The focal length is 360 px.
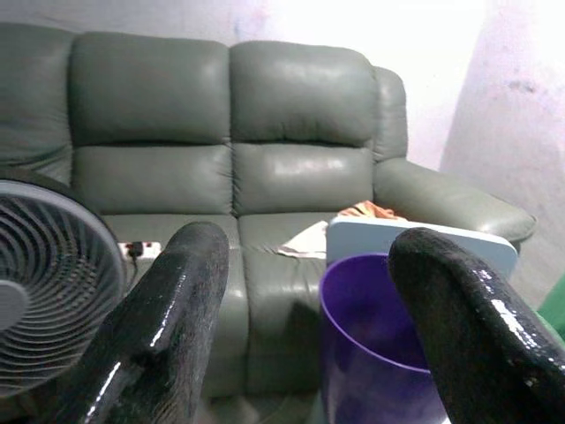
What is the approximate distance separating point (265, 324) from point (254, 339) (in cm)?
4.6

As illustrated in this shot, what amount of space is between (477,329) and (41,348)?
1.629 ft

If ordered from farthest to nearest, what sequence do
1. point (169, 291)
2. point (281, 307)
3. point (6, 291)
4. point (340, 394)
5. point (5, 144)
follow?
point (5, 144)
point (281, 307)
point (340, 394)
point (6, 291)
point (169, 291)

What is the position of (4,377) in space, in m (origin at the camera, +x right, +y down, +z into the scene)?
(-0.321, 0.189, 0.407)

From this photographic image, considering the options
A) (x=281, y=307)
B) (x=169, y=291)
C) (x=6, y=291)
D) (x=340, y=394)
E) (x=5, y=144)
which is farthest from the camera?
(x=5, y=144)

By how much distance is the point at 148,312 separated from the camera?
61 mm

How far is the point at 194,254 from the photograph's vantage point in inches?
2.98

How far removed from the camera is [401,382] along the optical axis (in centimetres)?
46.5

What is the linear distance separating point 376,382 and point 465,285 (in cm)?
48.2

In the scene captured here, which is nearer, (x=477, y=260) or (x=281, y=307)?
(x=477, y=260)

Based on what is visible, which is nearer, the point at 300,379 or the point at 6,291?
the point at 6,291

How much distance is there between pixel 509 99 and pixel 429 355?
1.633m

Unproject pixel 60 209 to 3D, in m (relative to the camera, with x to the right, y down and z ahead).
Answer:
(-0.231, -0.002, 0.363)

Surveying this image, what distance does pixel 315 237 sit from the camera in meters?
1.056

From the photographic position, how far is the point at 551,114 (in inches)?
48.69

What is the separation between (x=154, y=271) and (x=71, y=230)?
36.9cm

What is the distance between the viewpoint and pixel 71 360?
0.444 m

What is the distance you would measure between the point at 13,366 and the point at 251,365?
0.558m

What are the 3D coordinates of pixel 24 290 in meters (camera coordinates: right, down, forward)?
(-0.278, 0.083, 0.377)

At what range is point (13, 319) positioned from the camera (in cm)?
38.2

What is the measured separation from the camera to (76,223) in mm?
378

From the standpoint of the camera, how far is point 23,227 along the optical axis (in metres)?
0.354

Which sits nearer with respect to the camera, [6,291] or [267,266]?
[6,291]
